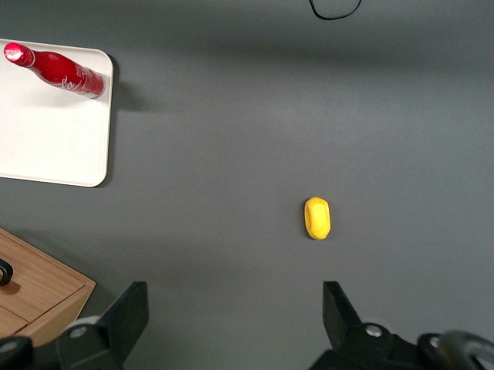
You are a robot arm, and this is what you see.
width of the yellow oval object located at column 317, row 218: 4.6 centimetres.
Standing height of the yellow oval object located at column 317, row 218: 4.6 centimetres.
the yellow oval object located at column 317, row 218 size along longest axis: 8.0 centimetres.
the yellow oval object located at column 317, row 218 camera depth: 55.3 centimetres.
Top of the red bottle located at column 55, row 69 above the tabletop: 17.9 centimetres.
